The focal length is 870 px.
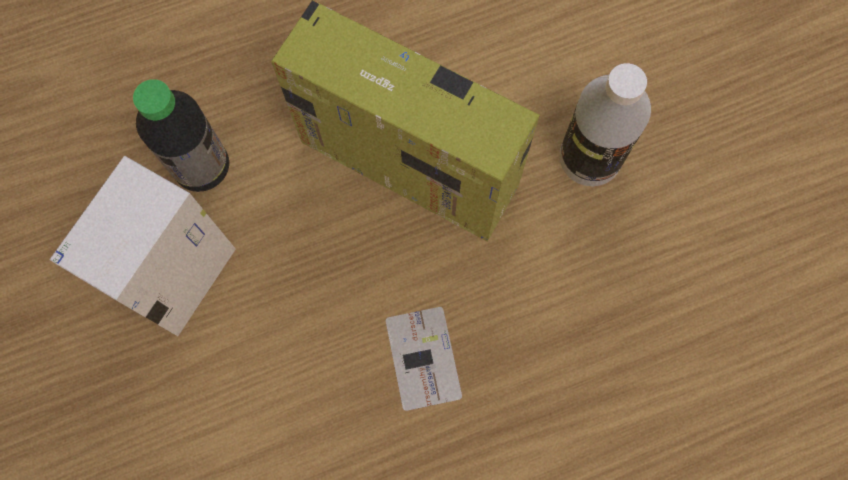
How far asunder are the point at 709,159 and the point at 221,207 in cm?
47.1

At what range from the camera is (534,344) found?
789 millimetres

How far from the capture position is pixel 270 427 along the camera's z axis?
77.1 centimetres

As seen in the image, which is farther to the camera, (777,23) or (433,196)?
(777,23)

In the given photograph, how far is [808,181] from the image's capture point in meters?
0.830

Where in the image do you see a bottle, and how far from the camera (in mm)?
(605, 126), 712 mm

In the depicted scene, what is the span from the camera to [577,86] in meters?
0.859

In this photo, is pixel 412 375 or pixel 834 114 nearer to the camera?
pixel 412 375

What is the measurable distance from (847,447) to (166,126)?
647mm

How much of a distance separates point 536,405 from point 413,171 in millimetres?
236

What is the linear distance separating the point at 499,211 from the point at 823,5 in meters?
0.416

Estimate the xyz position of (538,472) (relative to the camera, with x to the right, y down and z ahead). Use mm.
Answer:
(100, 203, 759)

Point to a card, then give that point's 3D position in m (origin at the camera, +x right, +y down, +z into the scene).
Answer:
(423, 358), at (0.000, 0.107, 0.786)

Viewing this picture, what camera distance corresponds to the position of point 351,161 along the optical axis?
812 mm

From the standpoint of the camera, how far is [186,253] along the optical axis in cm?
71.3

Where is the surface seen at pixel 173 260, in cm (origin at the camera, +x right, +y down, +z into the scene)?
(-20.1, 1.6, 69.6)

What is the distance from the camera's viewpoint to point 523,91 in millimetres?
858

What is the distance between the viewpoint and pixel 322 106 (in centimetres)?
71.4

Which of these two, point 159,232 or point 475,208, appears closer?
point 159,232
